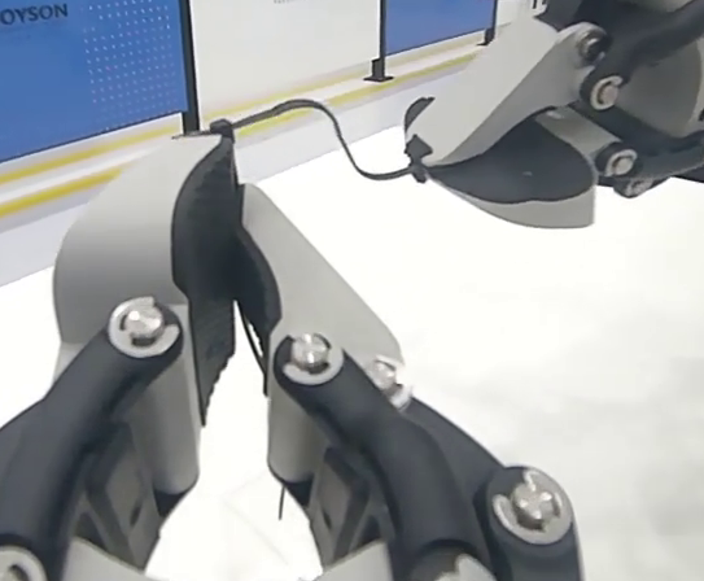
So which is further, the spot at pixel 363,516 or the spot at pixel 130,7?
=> The spot at pixel 130,7.
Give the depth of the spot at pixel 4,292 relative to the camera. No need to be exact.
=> 0.42m.
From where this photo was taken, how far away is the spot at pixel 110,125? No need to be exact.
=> 2.26m.
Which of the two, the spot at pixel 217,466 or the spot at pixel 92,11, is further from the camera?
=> The spot at pixel 92,11.
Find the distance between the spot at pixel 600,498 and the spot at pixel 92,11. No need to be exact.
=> 2.23m.
